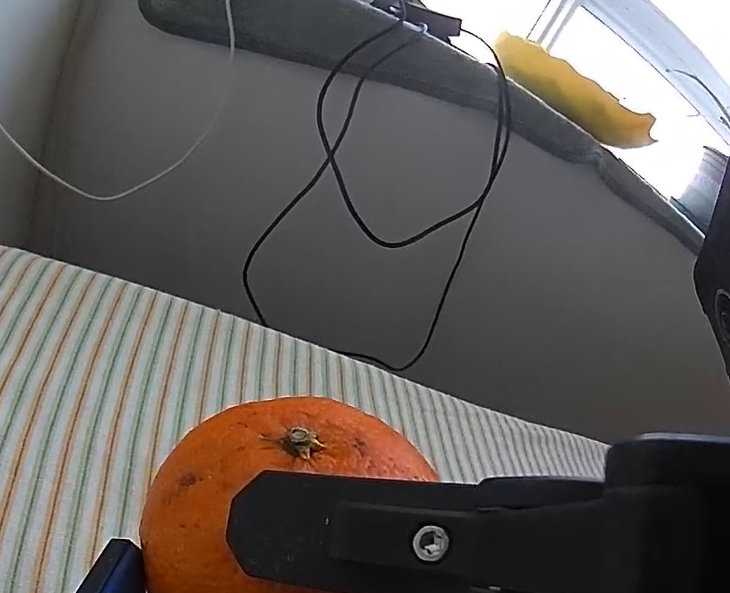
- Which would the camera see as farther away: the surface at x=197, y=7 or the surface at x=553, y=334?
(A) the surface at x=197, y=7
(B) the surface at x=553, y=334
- (B) the surface at x=553, y=334
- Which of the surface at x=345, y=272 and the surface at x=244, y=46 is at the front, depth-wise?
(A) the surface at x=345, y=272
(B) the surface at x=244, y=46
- (B) the surface at x=244, y=46
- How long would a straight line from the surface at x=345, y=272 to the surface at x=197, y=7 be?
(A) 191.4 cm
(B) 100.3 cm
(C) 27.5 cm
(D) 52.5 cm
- (C) 27.5 cm
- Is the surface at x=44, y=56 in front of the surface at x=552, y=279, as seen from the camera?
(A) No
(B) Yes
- (B) Yes
